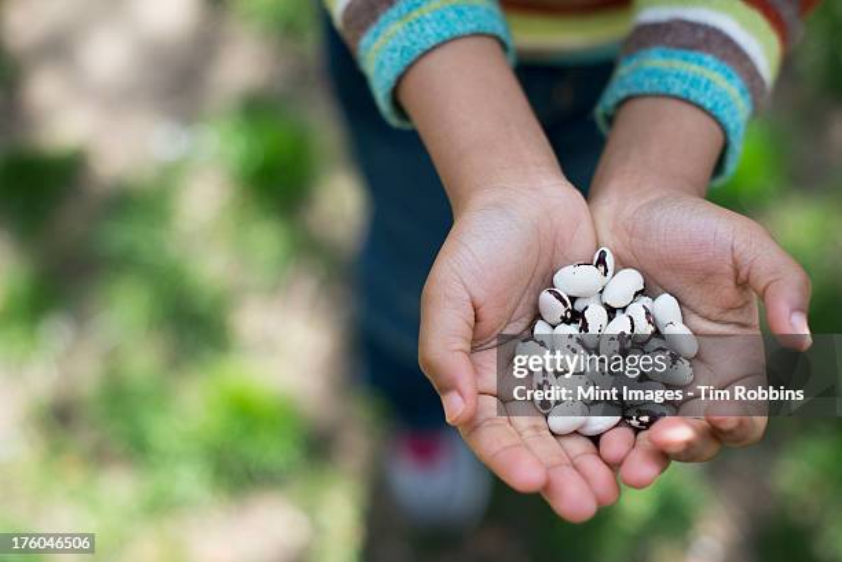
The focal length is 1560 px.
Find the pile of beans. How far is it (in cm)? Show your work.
Position in the image: (610, 333)
Edge pixels: (597, 250), (629, 425)
Size in the image = sqrt((629 - 597)^2 + (425 - 250)^2) = 178 px
Real size: about 7.2 cm
Depth = focal length * real size / size in the image = 1560 * 7.2 / 178 = 63.1 cm
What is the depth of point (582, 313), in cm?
63.6
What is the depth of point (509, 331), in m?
0.626
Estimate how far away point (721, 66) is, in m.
0.639
